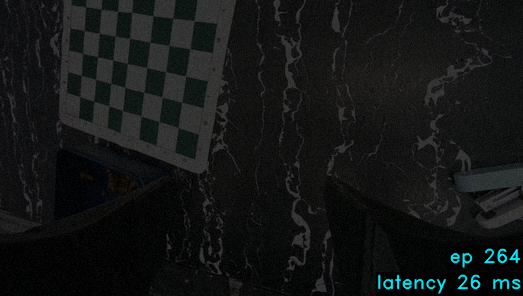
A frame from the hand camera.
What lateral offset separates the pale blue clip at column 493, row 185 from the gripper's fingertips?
right by 21.2cm
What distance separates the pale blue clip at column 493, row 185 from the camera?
around 23.2cm
